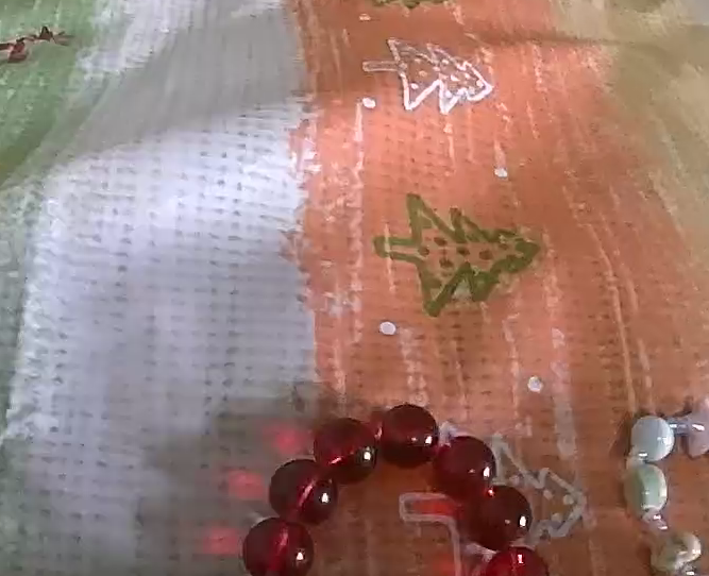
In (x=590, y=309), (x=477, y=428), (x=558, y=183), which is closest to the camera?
(x=477, y=428)

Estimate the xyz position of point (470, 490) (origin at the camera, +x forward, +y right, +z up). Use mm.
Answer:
(130, 25, -41)

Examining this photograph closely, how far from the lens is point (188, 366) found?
0.138 meters

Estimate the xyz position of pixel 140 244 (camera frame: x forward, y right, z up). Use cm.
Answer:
(15.5, -5.1, 1.2)

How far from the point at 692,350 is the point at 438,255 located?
0.073m

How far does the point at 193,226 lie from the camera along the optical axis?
0.526 feet

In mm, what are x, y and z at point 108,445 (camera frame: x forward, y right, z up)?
(124, -50, -31)

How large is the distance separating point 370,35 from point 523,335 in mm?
127

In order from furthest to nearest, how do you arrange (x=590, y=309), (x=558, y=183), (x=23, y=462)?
(x=558, y=183) > (x=590, y=309) > (x=23, y=462)

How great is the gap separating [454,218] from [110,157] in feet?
0.308

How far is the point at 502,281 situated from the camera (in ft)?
0.541

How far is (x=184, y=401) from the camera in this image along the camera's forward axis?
0.436ft

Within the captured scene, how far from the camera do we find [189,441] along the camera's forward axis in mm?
128

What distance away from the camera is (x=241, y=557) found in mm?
115

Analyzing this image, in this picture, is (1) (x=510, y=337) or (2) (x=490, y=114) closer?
(1) (x=510, y=337)

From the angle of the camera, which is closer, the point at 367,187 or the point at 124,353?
the point at 124,353

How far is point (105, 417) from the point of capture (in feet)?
0.420

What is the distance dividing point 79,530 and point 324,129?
12.8 centimetres

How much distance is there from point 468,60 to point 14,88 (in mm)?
155

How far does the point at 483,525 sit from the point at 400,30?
17.7 cm

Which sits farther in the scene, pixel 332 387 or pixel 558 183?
pixel 558 183

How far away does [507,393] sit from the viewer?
146 mm

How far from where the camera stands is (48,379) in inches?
5.15
